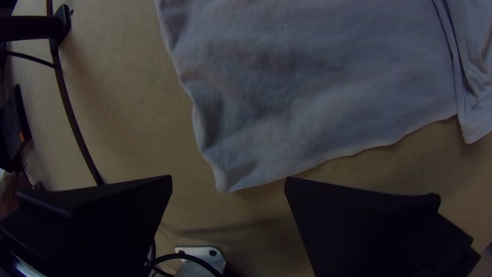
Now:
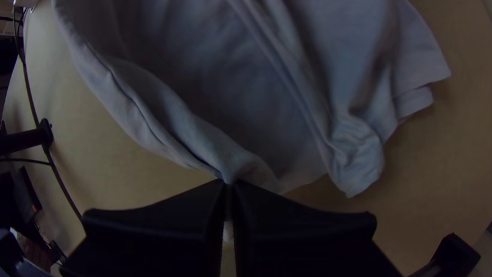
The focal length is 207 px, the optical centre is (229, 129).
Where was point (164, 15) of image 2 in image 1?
out of view
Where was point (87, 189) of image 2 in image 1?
[107, 99]
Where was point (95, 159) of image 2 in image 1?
[141, 45]
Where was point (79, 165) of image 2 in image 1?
[105, 59]
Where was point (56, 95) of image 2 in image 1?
out of view
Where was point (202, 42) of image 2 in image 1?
out of view
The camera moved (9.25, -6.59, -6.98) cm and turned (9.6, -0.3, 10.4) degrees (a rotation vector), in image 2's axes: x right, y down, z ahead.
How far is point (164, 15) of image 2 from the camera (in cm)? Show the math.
In image 1: out of view, so can't triangulate
Depth ≈ 17.0 cm
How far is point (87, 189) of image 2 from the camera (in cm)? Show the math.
In image 1: (107, 99)
Lens distortion: too large to triangulate
Depth ≈ 23.5 cm
